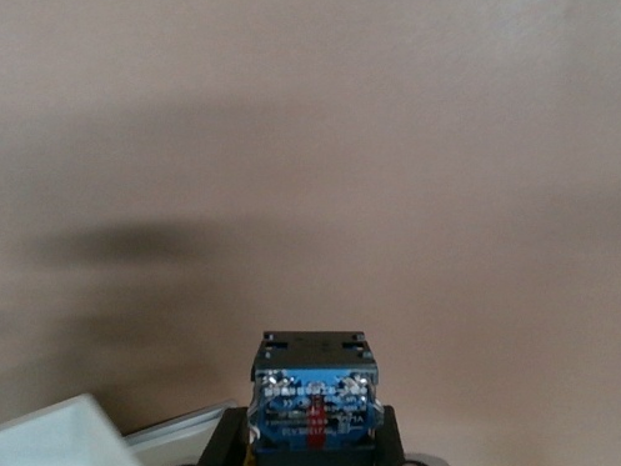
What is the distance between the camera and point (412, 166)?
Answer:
16.4 in.
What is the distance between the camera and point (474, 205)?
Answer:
16.7 in.
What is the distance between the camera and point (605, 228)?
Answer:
16.6 in.
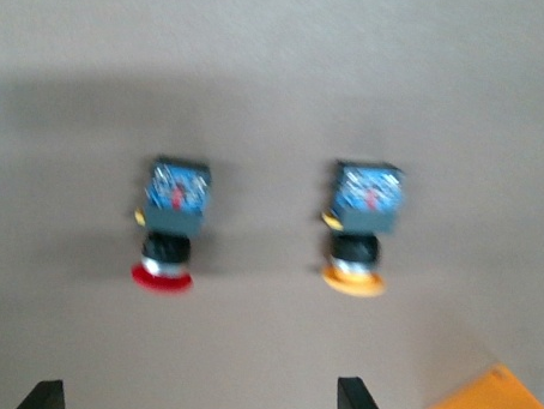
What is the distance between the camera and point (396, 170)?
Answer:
10.6 in.
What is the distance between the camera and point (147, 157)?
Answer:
10.8 in.
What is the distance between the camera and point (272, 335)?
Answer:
12.6 in.
